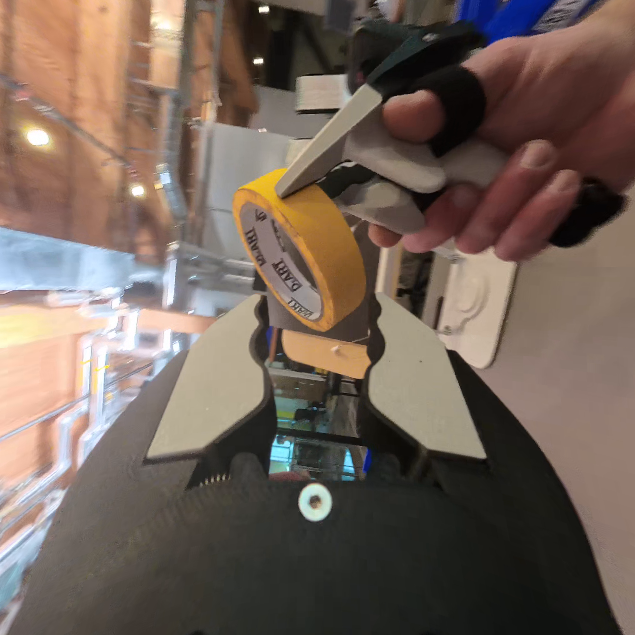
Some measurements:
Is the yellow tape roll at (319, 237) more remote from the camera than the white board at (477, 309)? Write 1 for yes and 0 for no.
0
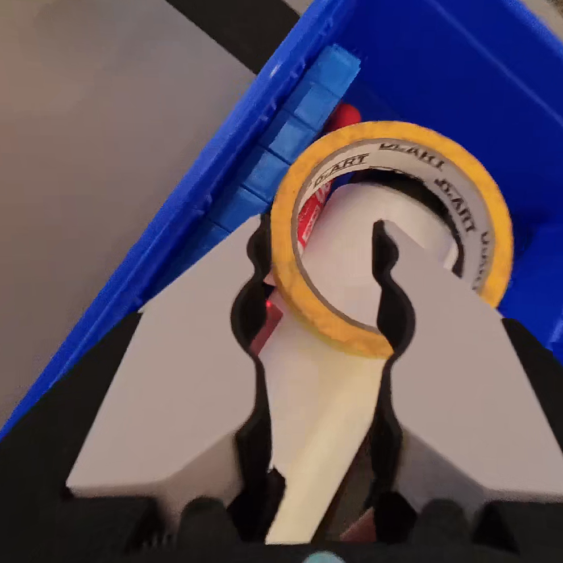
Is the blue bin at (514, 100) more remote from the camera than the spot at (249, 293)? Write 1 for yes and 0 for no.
1
